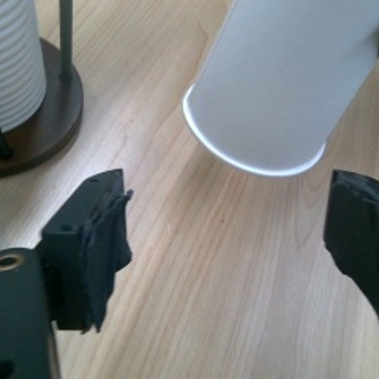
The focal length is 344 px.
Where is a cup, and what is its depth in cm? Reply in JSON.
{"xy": [288, 78], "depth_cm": 13.0}
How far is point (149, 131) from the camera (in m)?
0.23
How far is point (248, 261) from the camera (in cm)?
20.2
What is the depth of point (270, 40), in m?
0.12
